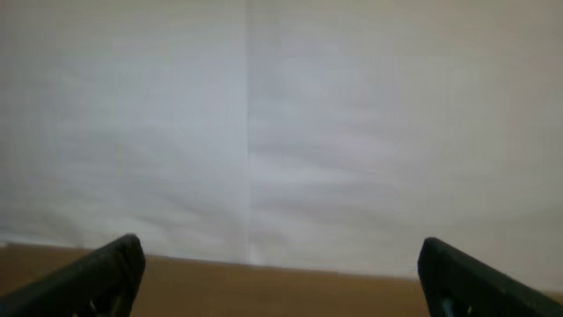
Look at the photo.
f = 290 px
How far does the white wall at x=281, y=133 lie from the point of view of this shot? Roughly is fine.

0.65 m.

which one closer to camera, pixel x=314, y=27 or pixel x=227, y=181?

Looks like pixel x=314, y=27.

Give me the depth of pixel x=416, y=33. Roughly is fine.

0.56 m from the camera.

How far away does pixel x=446, y=46 sit from the point where this was shot? Roughly is fine.

About 0.55 m from the camera.

camera to pixel x=288, y=263 distance pls
Roughly is fine.

0.71 m, roughly.

Depth to pixel x=105, y=92, please. Roughly is fine.

That's 0.72 m.

need distance the white wall at x=281, y=133 to pixel x=446, y=46
Roughly is fine.

About 0.37 m.

